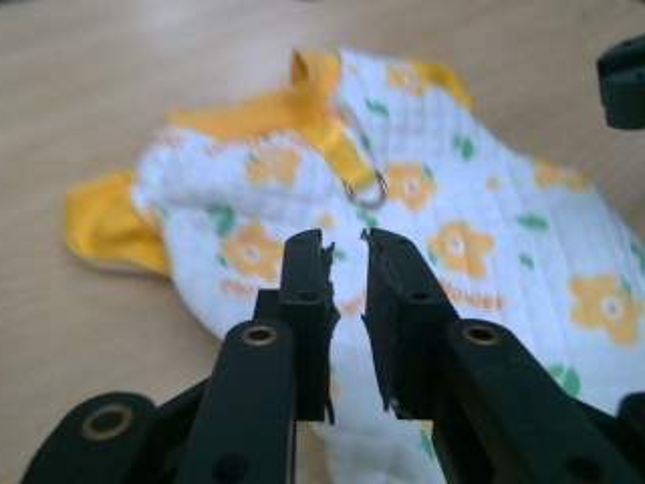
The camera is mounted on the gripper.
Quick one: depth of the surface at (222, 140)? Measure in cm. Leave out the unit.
21.5
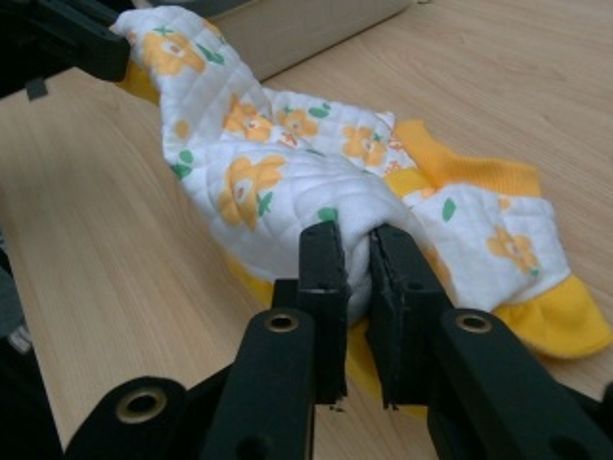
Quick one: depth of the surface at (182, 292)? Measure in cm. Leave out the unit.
24.8
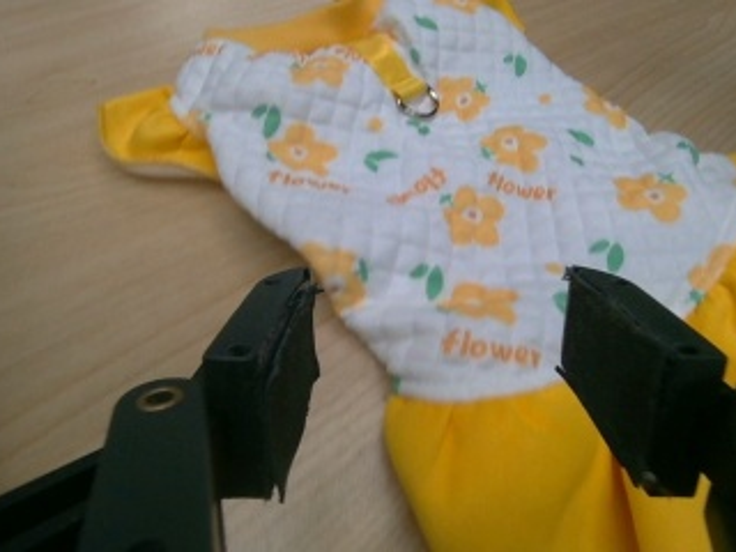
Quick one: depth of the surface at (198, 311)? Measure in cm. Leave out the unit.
18.0
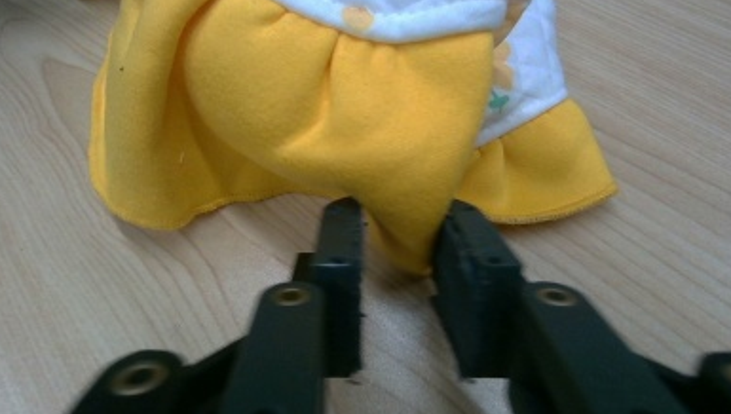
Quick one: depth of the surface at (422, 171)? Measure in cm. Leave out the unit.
8.5
